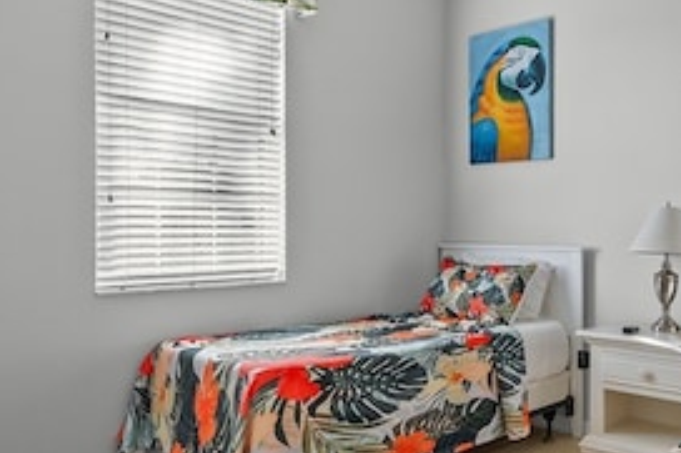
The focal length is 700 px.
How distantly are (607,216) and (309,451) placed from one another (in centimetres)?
196

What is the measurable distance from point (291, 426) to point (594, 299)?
1.84 metres

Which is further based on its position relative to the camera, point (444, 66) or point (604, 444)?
point (444, 66)

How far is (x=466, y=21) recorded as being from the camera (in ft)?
14.1

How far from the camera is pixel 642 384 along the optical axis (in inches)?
115

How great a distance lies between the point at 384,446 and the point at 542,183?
180 cm

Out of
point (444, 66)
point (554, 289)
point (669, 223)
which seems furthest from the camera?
point (444, 66)

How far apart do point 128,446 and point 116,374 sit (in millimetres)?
308

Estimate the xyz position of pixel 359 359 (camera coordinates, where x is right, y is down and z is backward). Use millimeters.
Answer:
(91, 521, -2773)

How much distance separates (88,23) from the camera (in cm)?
316

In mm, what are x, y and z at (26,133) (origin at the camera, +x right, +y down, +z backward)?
(-1161, -349, -3008)

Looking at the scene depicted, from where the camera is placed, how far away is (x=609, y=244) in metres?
3.48

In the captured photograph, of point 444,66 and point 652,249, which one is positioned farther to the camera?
point 444,66

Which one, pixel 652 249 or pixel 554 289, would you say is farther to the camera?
pixel 554 289

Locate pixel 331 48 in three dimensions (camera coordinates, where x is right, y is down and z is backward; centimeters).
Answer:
(-1, -95, -391)

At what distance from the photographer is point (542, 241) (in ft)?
12.5

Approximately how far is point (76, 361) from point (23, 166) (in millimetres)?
799

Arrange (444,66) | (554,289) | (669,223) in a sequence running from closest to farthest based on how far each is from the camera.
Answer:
1. (669,223)
2. (554,289)
3. (444,66)

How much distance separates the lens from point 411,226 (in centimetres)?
426

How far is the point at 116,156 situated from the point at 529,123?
211 cm

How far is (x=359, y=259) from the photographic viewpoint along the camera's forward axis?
13.2ft

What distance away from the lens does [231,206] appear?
3.57 metres

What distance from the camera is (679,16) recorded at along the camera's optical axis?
321cm
